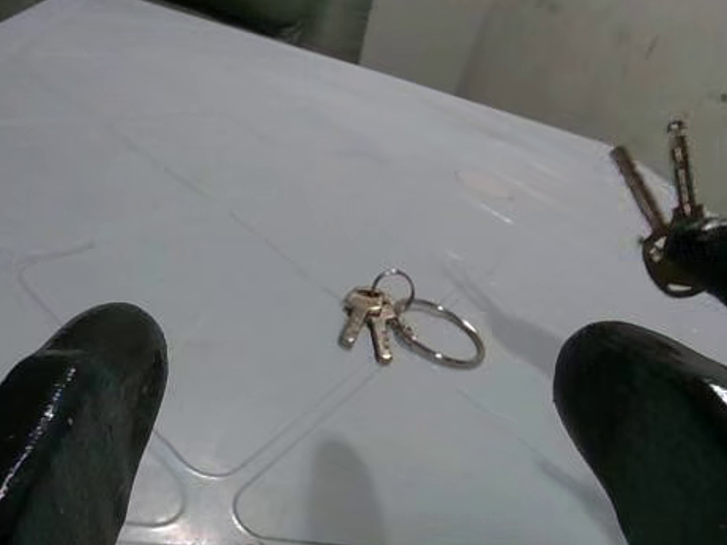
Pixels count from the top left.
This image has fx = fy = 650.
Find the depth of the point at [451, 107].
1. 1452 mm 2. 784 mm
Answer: 2. 784 mm
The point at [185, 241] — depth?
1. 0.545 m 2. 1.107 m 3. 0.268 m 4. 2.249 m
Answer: 3. 0.268 m
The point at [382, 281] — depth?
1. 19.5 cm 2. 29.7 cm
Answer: 2. 29.7 cm
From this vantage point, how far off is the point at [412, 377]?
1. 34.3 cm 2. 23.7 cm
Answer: 2. 23.7 cm
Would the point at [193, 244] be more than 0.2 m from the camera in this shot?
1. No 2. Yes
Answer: 2. Yes
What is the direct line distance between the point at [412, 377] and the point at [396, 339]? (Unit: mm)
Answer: 23 mm
